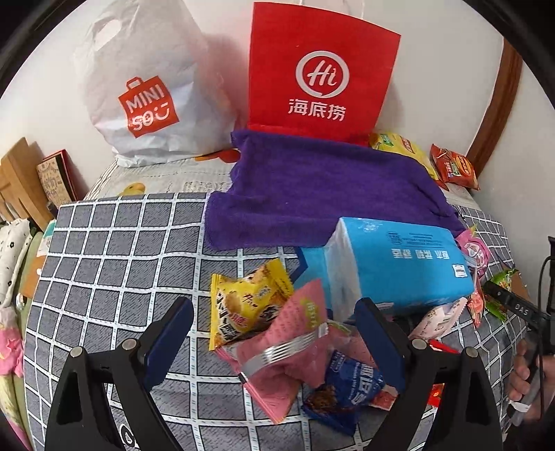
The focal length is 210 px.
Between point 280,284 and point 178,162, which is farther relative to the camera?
point 178,162

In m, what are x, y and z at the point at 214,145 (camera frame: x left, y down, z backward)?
(0.102, -0.164, -0.330)

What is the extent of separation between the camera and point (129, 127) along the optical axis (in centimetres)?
24.7

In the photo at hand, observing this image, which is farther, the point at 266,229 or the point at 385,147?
the point at 385,147

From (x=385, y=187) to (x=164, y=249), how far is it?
1.105 feet

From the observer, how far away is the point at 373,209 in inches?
10.94

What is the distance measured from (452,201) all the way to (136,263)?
0.574 metres

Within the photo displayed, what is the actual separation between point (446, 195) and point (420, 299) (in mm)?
373

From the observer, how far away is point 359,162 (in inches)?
13.78

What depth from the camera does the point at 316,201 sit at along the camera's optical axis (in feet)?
0.899

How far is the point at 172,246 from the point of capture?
20.9cm

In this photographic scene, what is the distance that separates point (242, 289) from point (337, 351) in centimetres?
8.7

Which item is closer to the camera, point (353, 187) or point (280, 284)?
point (280, 284)

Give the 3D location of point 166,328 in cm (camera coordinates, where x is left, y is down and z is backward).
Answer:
(4.6, 3.7, -7.7)

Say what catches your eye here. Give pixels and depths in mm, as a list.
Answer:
- blue tissue pack (398,263): 154 mm
- yellow packet (242,305): 138 mm
- pink packet (298,333): 119 mm
- checked grey cloth (114,249): 199 mm

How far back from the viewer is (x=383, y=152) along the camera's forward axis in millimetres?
345

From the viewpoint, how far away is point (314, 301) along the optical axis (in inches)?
5.20

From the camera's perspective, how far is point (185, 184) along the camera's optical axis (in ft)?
0.916
